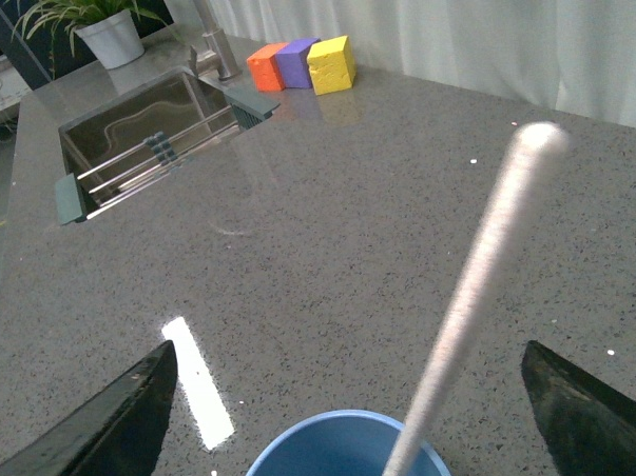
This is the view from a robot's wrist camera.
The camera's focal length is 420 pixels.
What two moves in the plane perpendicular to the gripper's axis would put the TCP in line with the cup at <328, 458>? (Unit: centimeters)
right 0.2, then down 10.6
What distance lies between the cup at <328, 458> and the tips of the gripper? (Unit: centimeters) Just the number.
11.5
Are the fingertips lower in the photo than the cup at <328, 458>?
no
